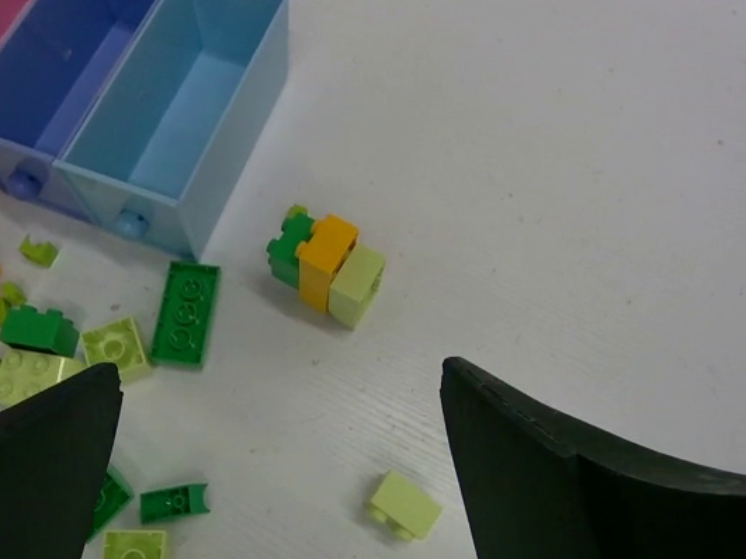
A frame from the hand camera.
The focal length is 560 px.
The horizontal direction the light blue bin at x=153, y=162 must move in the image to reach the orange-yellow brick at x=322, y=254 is right.
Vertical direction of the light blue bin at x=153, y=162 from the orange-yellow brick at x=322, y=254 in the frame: up
